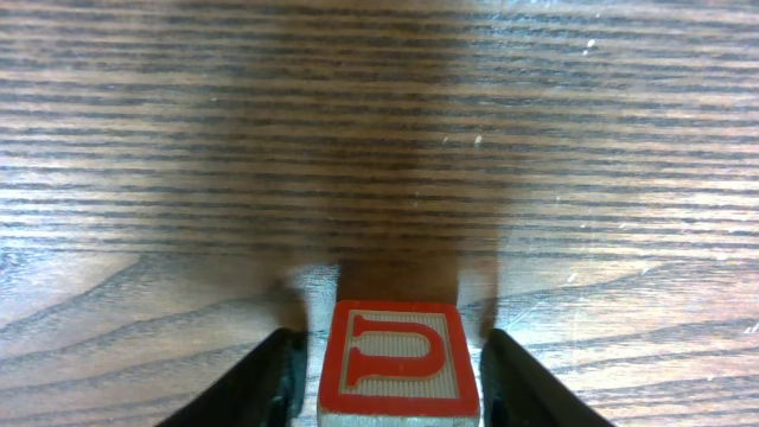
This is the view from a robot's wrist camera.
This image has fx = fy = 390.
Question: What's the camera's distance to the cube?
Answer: roughly 3.0 in

